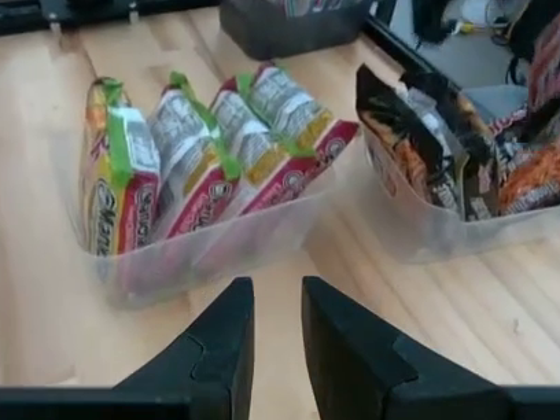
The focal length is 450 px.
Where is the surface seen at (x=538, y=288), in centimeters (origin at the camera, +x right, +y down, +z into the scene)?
(22.1, 6.8, 40.1)

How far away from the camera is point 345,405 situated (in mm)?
74

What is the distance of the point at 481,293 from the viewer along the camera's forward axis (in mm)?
389

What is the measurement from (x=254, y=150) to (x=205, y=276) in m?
0.108

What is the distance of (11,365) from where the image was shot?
0.953ft

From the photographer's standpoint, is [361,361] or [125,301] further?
[125,301]

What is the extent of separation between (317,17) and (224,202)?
0.390 meters

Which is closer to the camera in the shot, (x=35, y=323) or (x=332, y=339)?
(x=332, y=339)

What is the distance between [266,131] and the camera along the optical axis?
12.73 inches

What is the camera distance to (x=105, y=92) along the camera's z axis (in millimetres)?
303

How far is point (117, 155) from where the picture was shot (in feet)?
0.858

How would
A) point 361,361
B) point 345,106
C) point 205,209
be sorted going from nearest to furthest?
1. point 361,361
2. point 205,209
3. point 345,106

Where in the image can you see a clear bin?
(518,207)

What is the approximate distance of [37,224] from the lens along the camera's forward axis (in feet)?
1.218

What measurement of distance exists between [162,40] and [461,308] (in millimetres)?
489

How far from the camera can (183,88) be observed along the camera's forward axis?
1.076ft

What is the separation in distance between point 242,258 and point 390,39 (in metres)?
0.435

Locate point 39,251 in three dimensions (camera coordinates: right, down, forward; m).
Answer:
(-0.201, 0.035, 0.354)
